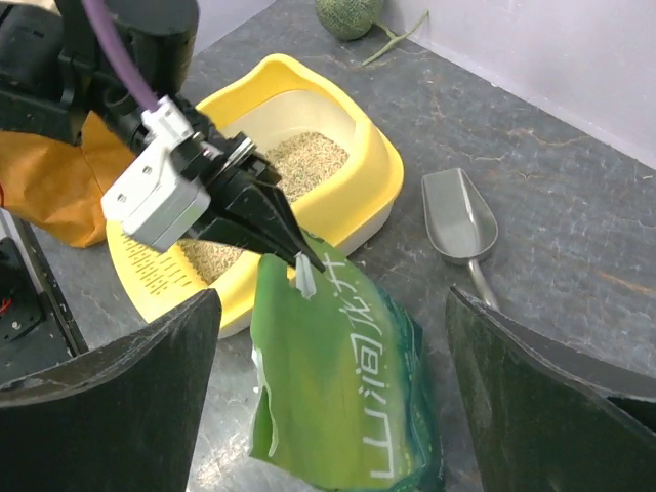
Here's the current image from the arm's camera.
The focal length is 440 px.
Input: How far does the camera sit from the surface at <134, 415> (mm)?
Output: 85 mm.
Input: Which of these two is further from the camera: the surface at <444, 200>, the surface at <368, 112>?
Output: The surface at <368, 112>.
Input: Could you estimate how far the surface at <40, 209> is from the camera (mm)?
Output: 638 mm.
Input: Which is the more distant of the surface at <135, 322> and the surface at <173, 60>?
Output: The surface at <135, 322>.
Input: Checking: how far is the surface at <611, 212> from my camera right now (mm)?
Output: 533 mm.
